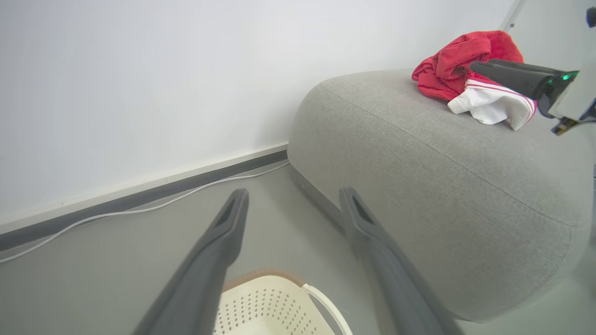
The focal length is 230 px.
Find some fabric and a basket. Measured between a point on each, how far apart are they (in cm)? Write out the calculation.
Fabric: at (495, 103), depth ≈ 37.8 cm
Basket: at (267, 307), depth ≈ 39.2 cm
Offset across the image ≈ 52.0 cm
Depth offset = 39.2 - 37.8 = 1.4 cm
Straight-line distance = √(offset across the image² + depth offset²) = √(52.0² + 1.4²) = 52.0 cm
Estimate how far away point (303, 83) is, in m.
0.67
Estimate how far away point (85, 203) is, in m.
0.48
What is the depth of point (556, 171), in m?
0.31
